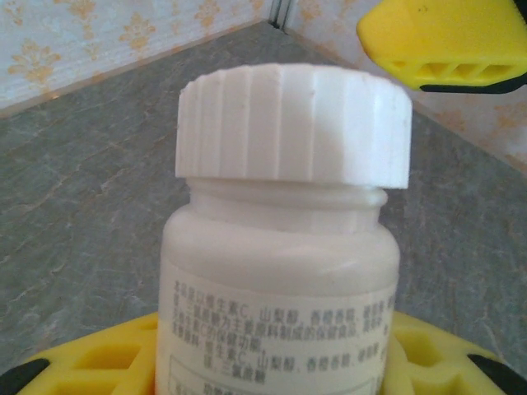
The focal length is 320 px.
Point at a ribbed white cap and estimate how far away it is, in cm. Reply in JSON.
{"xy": [284, 123], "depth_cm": 4.2}
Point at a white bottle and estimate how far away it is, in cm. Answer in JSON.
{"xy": [281, 259], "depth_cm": 4.7}
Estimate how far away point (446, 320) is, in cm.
32.1
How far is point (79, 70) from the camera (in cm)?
42.0
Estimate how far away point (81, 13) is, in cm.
38.2
